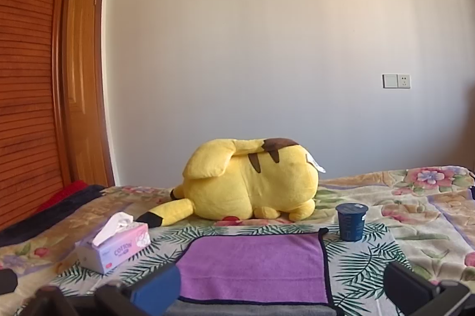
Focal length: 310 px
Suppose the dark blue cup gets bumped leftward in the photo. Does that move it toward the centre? yes
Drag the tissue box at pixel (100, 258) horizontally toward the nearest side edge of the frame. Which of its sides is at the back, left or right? right
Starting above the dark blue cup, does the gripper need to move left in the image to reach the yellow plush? yes
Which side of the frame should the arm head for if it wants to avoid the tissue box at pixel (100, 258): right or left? right
